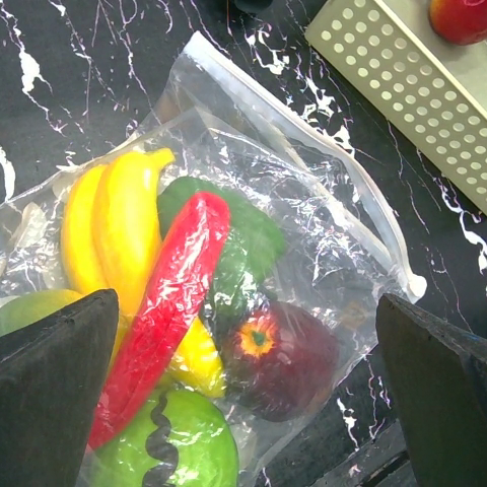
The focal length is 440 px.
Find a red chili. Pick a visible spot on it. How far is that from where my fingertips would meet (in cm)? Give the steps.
Where the fingertips would meet: at (244, 300), depth: about 14.9 cm
Red chili: at (168, 294), depth: about 22.1 cm
Ahead = object depth - fingertip depth = 22.1 - 14.9 = 7.2 cm
Right of the fingertips: about -3.9 cm
Down from the fingertips: about 0.6 cm
Distance = sqrt(ahead^2 + right^2 + down^2) = sqrt(7.2^2 + (-3.9)^2 + 0.6^2) = 8.2 cm
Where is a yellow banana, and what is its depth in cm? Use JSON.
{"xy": [124, 228], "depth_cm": 23.2}
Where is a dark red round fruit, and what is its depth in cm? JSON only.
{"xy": [282, 359], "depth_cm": 24.8}
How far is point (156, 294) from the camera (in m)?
0.221
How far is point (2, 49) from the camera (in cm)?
28.2
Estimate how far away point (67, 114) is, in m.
0.292
